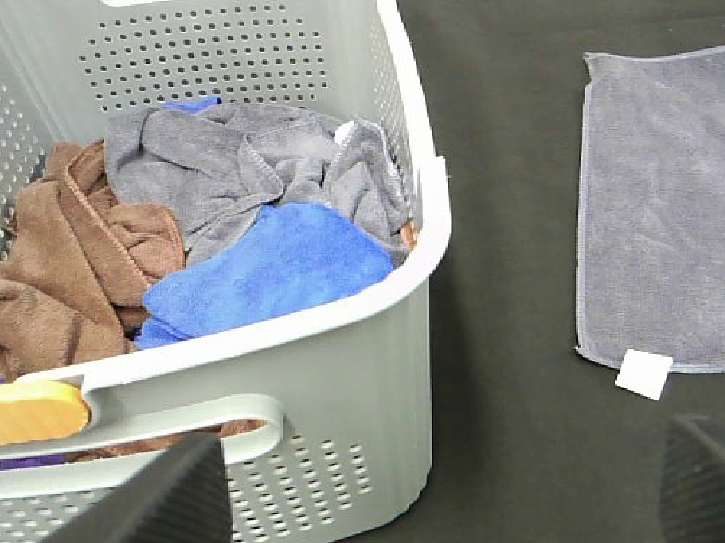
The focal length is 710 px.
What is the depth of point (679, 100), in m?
0.615
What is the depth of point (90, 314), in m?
0.404
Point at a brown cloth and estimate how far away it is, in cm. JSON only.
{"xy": [59, 305], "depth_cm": 38.9}
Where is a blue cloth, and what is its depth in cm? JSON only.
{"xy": [301, 259], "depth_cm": 41.5}
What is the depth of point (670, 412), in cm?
41.4
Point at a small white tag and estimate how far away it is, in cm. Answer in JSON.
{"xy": [644, 371], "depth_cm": 43.0}
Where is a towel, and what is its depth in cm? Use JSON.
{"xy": [227, 161], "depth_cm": 48.1}
